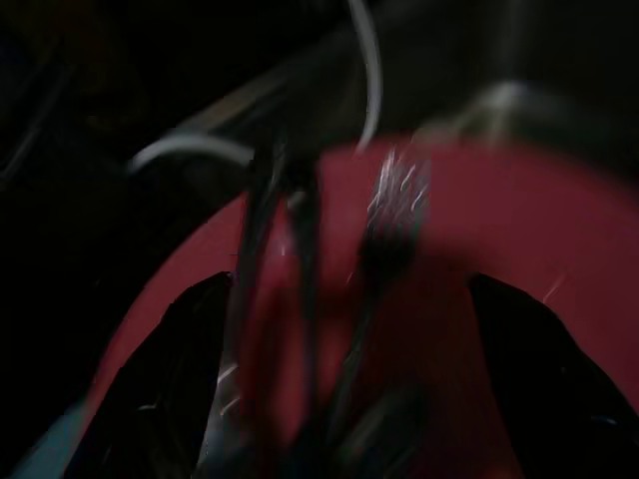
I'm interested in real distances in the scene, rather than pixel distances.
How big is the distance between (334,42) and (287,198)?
305 millimetres

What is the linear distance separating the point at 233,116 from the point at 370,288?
0.274 metres

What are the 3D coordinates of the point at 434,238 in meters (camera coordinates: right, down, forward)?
(0.045, -0.003, 0.165)

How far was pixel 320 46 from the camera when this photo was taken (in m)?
0.416

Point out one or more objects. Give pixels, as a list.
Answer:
- pink surface among dark cutlery (439,329)

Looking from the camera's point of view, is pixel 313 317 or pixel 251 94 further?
pixel 251 94

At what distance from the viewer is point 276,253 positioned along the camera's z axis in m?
0.183

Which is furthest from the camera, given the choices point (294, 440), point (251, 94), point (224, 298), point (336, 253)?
point (251, 94)

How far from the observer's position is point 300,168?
0.188 metres

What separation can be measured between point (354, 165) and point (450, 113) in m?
0.461

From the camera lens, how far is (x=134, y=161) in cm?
30.9

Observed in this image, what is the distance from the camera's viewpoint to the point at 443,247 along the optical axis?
162 millimetres

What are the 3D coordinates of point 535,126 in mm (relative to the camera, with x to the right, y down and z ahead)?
(302, -170, 570)

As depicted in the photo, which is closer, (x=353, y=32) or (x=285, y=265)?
(x=285, y=265)

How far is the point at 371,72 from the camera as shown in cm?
44.8

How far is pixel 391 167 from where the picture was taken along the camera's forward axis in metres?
0.181

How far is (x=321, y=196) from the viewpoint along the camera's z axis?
185 mm
